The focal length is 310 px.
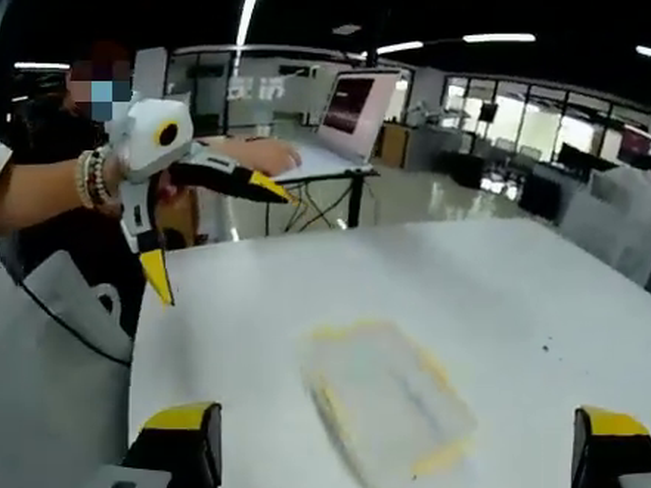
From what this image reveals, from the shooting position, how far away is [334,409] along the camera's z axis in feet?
1.021

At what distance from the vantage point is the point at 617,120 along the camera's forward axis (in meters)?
3.501

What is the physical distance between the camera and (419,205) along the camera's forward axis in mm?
3495

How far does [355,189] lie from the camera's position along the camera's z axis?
3.080 feet

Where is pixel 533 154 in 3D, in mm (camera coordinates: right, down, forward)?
(3768, -1811, 4736)

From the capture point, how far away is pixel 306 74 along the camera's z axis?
501.1cm

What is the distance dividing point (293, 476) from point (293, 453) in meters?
0.027

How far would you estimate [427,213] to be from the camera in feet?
10.877

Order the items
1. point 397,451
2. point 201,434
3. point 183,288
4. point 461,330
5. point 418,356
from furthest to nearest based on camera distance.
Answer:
1. point 183,288
2. point 461,330
3. point 418,356
4. point 397,451
5. point 201,434

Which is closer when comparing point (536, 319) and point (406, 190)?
point (536, 319)

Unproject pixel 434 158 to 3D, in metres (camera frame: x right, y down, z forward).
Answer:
(1.848, -1.534, 5.091)

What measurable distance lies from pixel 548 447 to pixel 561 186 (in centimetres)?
481.3

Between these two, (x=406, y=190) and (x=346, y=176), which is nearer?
(x=346, y=176)

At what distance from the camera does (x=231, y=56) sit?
16.523 feet

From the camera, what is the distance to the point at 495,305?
19.49 inches

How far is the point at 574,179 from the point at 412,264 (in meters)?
4.505

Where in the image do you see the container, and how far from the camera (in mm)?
(386, 394), 329 mm

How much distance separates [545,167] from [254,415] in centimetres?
527.7
